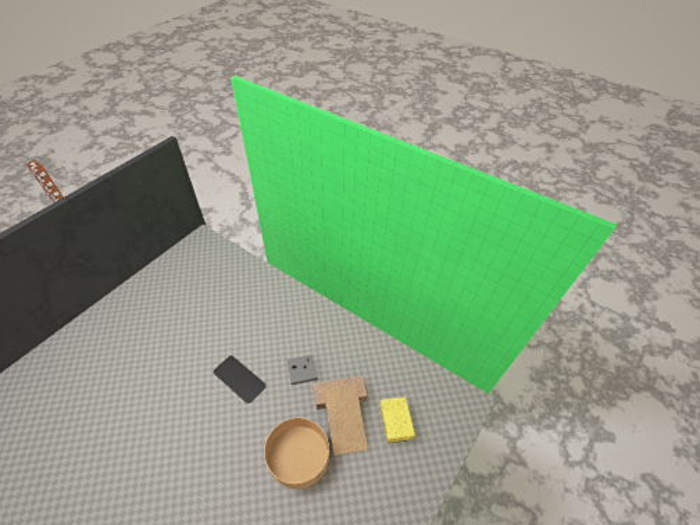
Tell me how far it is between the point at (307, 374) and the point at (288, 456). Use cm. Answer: 21.1
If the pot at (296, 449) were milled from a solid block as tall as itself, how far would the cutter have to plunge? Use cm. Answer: 5.5
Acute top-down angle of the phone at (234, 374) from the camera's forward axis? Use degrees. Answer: 54
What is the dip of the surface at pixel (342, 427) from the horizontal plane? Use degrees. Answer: 17
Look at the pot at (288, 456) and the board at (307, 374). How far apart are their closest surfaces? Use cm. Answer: 11.2
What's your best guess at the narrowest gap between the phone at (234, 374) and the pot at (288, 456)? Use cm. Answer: 11.4
